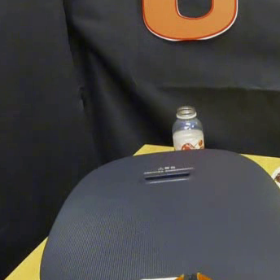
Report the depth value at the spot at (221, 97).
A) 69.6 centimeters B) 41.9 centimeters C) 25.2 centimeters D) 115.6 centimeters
A
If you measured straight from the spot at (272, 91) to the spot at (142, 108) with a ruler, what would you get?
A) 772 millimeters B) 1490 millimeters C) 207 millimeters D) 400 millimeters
D
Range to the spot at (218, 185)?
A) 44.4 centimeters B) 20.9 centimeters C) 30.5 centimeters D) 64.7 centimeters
B
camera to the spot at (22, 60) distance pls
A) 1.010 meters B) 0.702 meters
B
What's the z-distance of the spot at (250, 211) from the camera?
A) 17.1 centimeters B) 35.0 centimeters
A
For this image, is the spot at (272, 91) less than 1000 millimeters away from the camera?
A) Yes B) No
A
